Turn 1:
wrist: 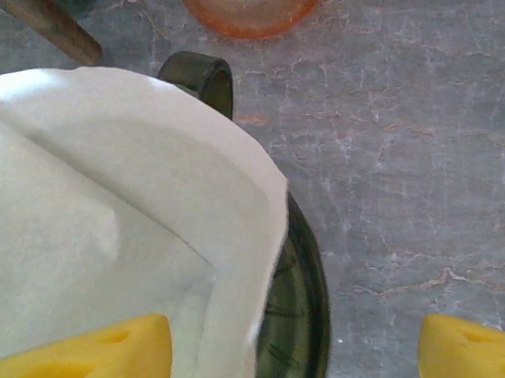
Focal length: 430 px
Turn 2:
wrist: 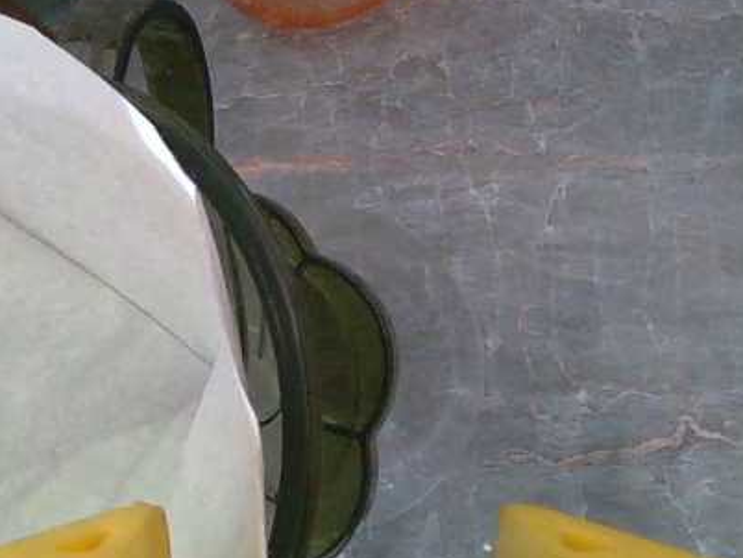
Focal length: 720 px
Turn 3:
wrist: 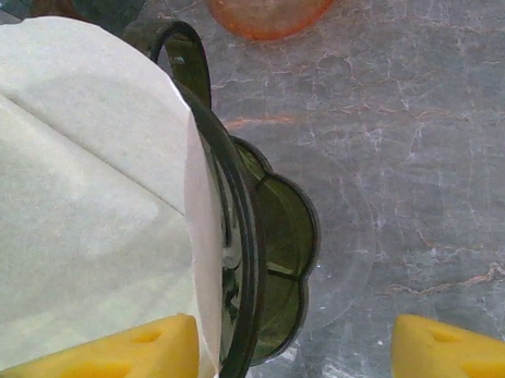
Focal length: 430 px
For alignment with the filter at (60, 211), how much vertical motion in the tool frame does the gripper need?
up by 1.1 centimetres
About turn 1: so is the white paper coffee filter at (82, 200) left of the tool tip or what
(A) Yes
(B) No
A
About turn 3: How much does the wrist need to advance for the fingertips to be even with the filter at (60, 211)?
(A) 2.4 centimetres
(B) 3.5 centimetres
B
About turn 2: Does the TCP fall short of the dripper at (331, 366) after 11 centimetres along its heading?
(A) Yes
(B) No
B
